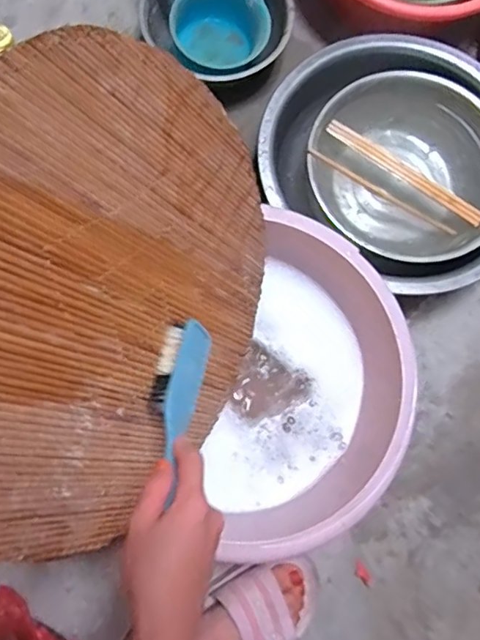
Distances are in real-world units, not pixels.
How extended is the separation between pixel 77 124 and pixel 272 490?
1.524ft

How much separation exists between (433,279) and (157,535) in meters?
0.471

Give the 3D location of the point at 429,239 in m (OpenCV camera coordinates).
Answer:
(0.254, -0.113, 0.761)

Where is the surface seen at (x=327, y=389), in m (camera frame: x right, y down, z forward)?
(0.102, 0.082, 0.677)

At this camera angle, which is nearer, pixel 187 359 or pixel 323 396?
pixel 187 359

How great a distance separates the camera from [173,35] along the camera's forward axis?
2.502 feet

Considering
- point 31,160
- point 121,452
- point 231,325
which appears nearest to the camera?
point 31,160

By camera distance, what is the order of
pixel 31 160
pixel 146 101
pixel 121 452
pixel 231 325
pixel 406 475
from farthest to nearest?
pixel 406 475 → pixel 231 325 → pixel 121 452 → pixel 146 101 → pixel 31 160

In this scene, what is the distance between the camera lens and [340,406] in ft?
2.218

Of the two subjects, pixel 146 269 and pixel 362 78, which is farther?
pixel 362 78

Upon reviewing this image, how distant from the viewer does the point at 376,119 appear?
772 mm

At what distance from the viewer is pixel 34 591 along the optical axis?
65.9 centimetres

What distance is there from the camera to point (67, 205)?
0.377m

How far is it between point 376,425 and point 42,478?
1.213 ft

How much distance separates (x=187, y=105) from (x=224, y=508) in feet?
1.455

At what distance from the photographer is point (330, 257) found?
66.9 cm

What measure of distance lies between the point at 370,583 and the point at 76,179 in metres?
0.600

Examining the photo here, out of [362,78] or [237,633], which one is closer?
[237,633]

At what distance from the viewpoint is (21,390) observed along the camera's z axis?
1.197ft

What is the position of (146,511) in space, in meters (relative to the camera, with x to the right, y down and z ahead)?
(-0.068, 0.136, 0.390)

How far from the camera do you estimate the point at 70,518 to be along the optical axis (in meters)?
0.431

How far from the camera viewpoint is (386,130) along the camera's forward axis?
30.89 inches

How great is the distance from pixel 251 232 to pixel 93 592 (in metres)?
0.476
